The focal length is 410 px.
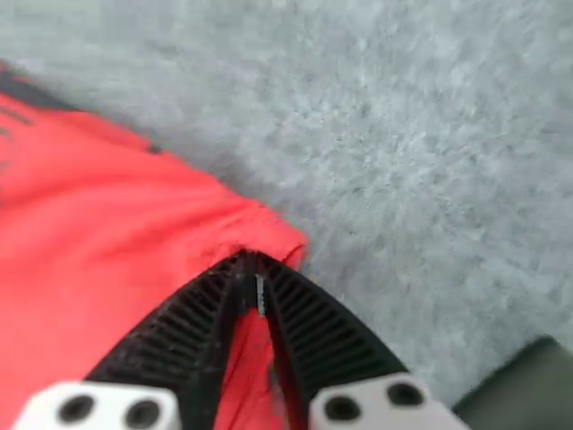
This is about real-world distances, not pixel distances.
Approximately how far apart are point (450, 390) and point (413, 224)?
7.5 cm

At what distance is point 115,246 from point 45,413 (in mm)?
64

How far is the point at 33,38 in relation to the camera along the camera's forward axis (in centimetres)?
11.9

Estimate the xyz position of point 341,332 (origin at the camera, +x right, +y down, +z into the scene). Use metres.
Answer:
(0.014, 0.029, 0.096)

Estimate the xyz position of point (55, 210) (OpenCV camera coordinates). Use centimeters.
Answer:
(-6.8, 0.0, 12.3)

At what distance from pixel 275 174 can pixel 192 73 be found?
0.040 m

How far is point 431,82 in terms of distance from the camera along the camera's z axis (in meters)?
0.128

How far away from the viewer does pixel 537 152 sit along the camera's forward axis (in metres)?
0.137

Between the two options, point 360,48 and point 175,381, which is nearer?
point 175,381

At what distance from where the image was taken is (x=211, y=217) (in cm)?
12.9

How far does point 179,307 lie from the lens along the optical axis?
0.103m

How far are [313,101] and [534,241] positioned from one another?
95mm

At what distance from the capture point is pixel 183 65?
4.83 inches

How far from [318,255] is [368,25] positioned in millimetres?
76

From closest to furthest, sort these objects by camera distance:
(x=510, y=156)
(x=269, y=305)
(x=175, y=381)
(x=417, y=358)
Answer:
(x=175, y=381), (x=269, y=305), (x=510, y=156), (x=417, y=358)

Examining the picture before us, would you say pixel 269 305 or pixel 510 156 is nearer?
pixel 269 305

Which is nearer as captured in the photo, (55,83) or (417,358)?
(55,83)

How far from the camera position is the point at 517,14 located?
0.406 feet

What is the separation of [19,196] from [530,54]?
16.3 cm

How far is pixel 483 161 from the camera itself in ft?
0.449

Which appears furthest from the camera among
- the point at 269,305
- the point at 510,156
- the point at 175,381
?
the point at 510,156

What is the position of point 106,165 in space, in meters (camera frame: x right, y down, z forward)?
(-0.052, -0.013, 0.121)

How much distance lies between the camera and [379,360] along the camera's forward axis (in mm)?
87
